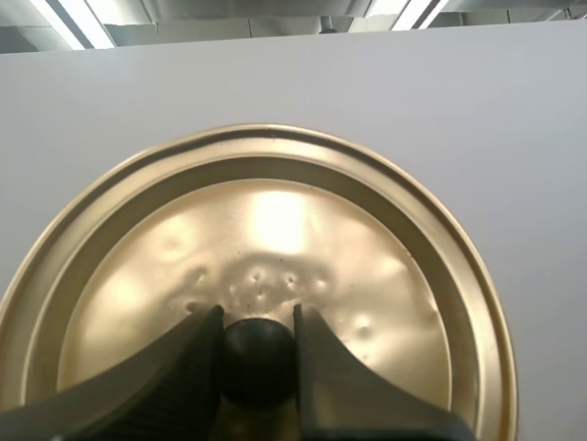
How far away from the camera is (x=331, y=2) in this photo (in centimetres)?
110.4

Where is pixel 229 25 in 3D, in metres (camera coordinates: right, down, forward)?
(-0.192, -0.582, 1.185)

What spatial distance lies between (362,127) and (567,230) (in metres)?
0.251

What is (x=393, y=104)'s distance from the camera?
1.323 feet

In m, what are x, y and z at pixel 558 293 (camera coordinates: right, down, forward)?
(0.286, 0.079, 0.417)

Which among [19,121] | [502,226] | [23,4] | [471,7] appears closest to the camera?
[19,121]

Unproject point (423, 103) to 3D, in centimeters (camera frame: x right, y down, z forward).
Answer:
(13.5, -12.1, 40.7)

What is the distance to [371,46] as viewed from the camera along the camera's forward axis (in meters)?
0.405

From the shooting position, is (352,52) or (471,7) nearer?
(352,52)

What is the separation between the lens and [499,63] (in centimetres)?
41.7

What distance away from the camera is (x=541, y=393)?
0.415 m

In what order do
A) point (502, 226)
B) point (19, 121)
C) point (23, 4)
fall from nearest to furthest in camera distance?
point (19, 121)
point (502, 226)
point (23, 4)

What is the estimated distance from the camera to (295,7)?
1124 mm

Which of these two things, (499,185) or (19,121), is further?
(499,185)

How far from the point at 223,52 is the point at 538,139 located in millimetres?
343

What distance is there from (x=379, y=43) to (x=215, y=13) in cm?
88.0

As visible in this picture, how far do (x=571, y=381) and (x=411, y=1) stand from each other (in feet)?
3.351

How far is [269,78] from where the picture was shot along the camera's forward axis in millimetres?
392

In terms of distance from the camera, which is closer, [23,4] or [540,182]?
[540,182]

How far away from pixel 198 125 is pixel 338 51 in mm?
159

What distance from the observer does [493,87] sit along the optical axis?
0.415 meters

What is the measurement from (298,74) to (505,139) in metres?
0.228

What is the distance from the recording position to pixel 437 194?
40.3 cm
